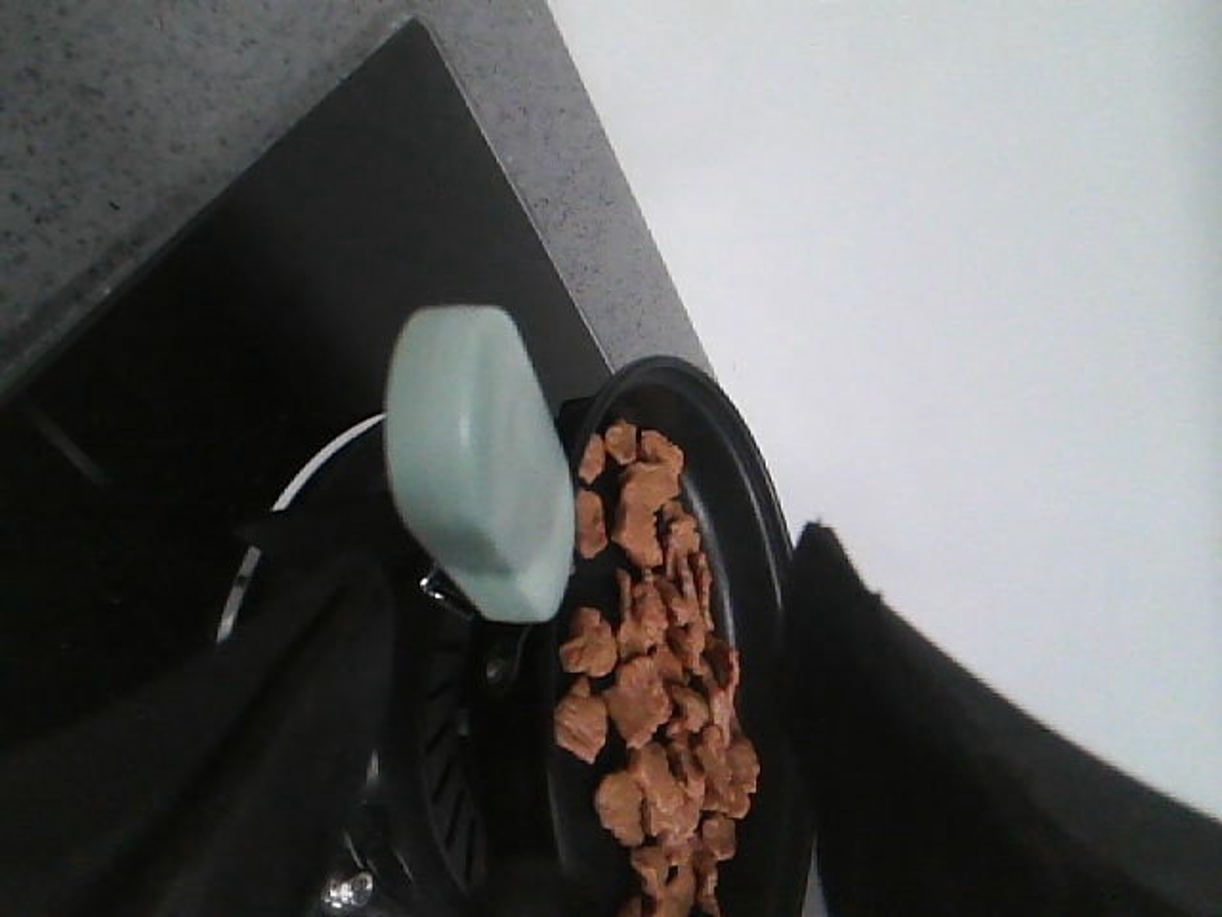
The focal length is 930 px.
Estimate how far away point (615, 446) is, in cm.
25.0
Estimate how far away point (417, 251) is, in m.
0.295
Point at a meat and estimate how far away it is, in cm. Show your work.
Position in the image: (592, 524)
Edges: (590, 491), (590, 556)
Apparent size = 556 − 491 = 65 px
True size ≈ 1.7 cm
Distance from the camera = focal length × true size ÷ apparent size = 930 × 1.7 ÷ 65 = 24.3 cm
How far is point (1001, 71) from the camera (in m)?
0.371
